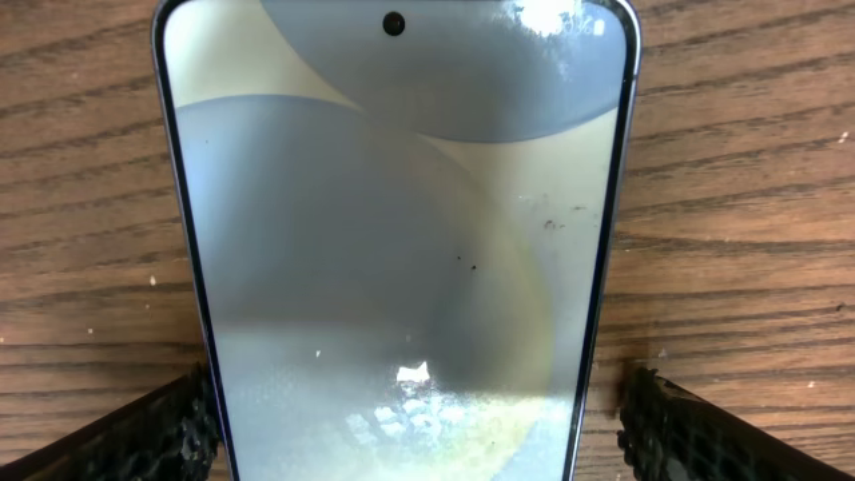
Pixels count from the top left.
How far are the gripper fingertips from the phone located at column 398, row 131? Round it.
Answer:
Distance is 2 in.
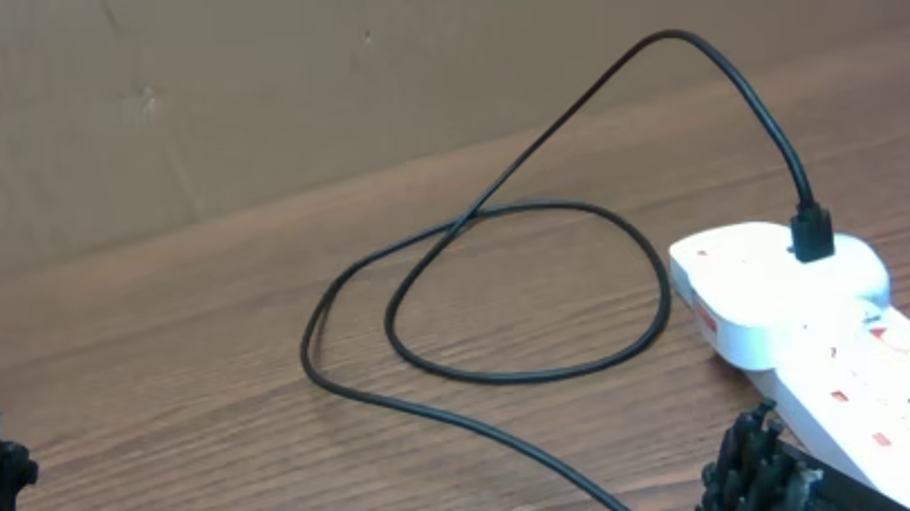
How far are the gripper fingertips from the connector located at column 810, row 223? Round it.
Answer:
Distance is 11 in.
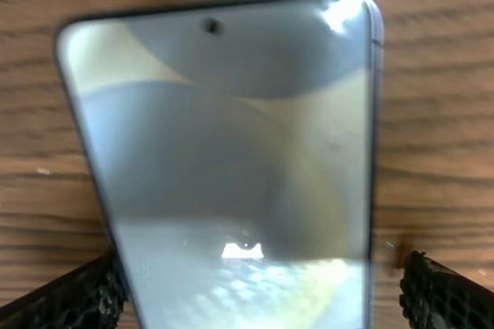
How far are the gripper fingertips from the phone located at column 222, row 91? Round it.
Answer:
Distance is 2 in.
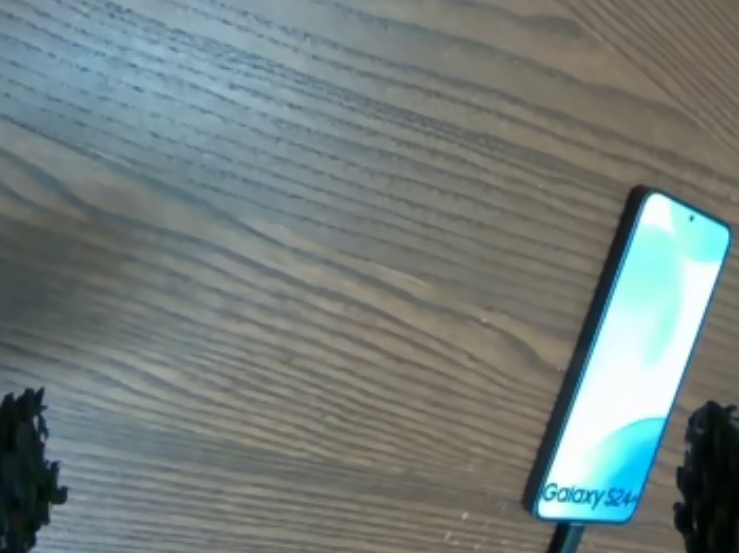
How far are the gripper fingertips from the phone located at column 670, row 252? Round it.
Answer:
Distance is 10 in.
